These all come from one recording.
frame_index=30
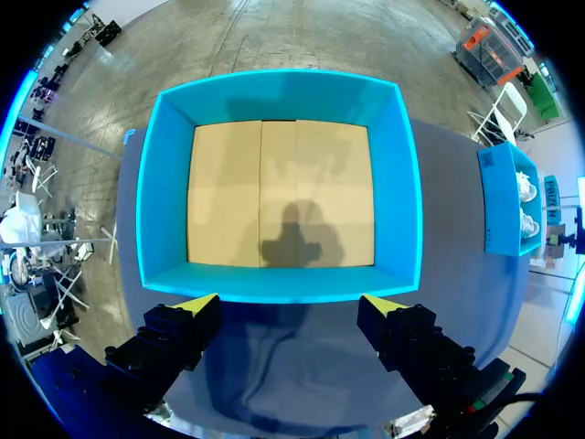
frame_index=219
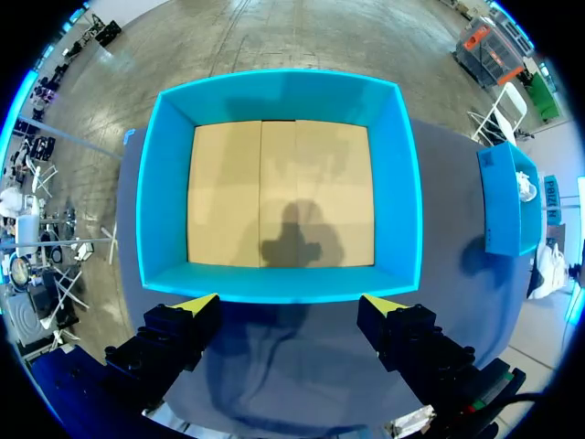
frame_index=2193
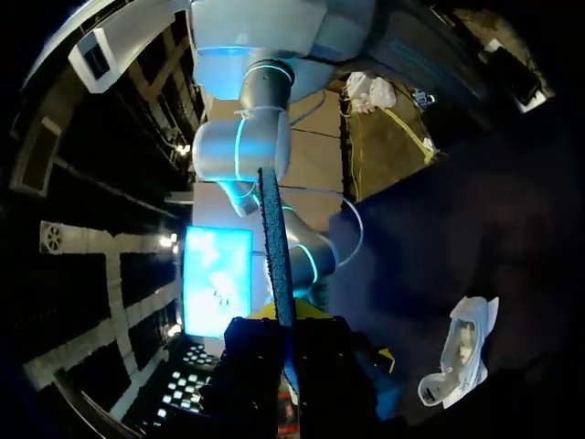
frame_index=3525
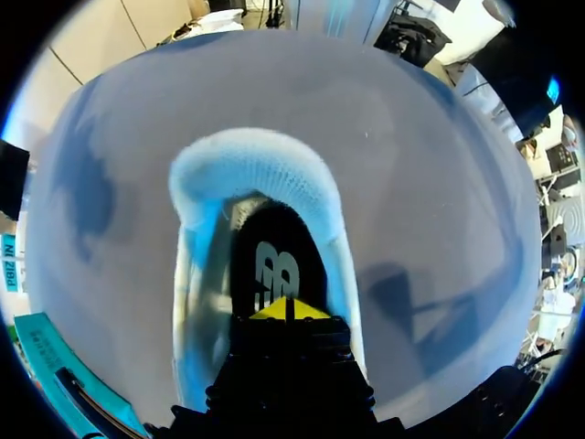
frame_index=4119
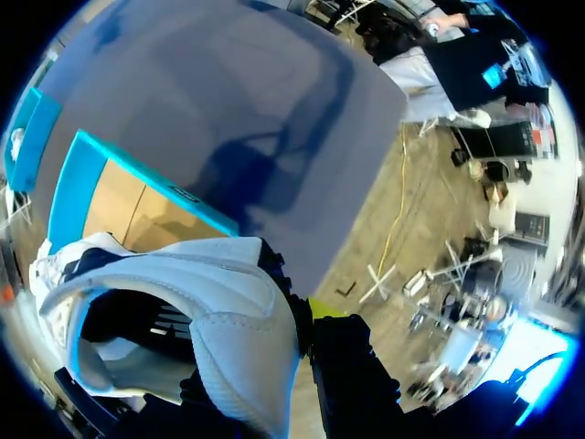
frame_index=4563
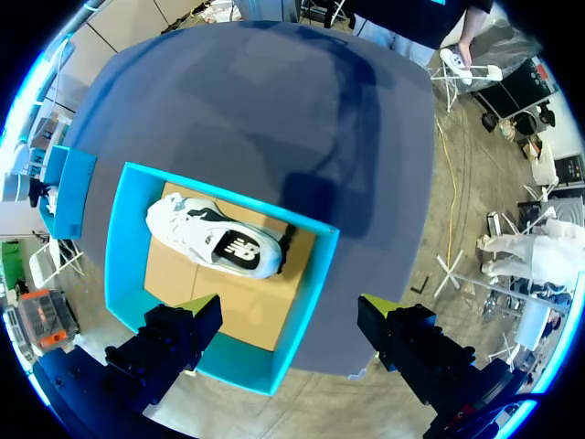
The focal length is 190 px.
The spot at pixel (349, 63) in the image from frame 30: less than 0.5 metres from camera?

no

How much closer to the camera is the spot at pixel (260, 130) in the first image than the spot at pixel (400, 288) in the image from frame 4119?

1.278 metres

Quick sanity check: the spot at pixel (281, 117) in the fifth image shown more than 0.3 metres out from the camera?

yes

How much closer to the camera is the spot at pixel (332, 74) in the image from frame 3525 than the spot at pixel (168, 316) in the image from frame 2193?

5.479 metres

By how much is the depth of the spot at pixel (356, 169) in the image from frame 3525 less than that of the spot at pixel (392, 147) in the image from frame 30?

0.084 metres

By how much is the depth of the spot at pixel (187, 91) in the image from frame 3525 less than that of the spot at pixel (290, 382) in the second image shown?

0.166 metres

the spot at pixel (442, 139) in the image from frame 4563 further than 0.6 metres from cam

yes

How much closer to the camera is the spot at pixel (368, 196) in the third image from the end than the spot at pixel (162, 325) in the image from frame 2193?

5.036 metres

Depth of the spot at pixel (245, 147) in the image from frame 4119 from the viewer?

0.367 metres

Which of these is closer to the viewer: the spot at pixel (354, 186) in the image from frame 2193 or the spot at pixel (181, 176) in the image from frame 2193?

the spot at pixel (354, 186) in the image from frame 2193

